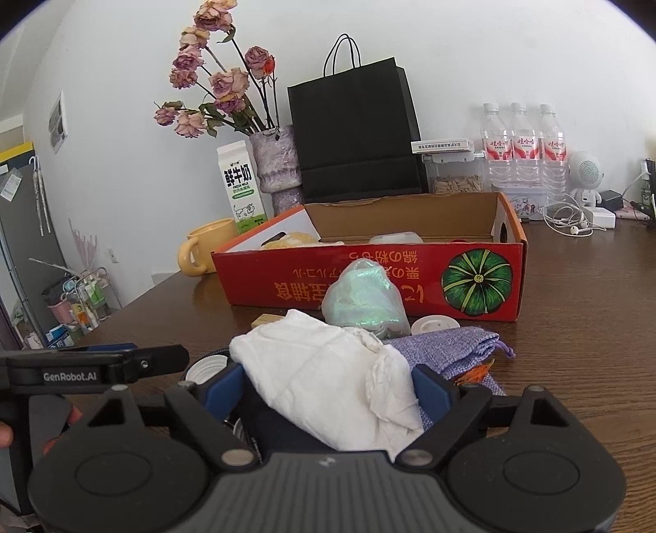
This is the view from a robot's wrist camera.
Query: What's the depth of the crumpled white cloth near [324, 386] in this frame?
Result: It's roughly 4.8 inches from the lens.
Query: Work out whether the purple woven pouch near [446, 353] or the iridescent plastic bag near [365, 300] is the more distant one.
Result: It would be the iridescent plastic bag.
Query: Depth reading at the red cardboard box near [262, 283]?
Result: Looks like 12.8 inches.
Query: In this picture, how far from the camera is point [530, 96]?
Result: About 16.7 inches.
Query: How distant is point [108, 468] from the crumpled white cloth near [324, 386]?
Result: Best guess: 3.5 inches.
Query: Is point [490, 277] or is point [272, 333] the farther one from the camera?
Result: The farther one is point [490, 277].
